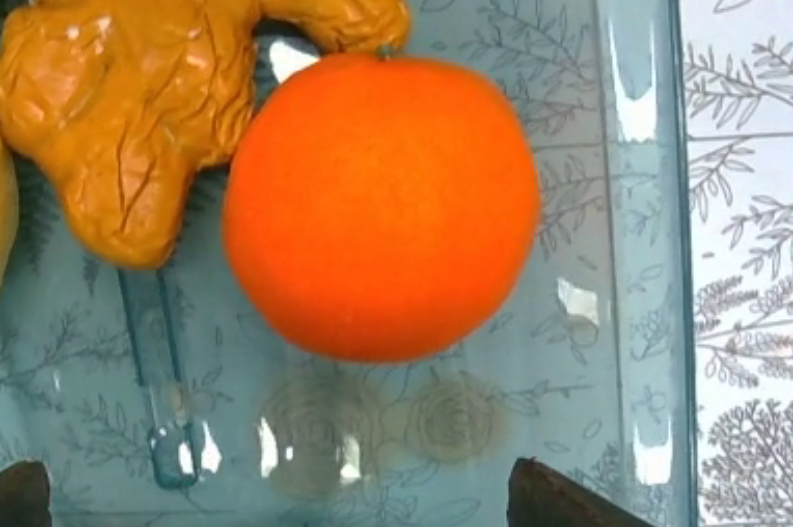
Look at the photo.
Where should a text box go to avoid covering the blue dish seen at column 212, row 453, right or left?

Right

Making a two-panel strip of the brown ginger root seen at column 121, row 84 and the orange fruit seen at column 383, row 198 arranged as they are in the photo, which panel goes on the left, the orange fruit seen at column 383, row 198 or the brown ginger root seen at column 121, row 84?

The brown ginger root

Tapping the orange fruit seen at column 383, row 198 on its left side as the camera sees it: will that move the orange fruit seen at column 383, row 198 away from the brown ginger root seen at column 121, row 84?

Yes

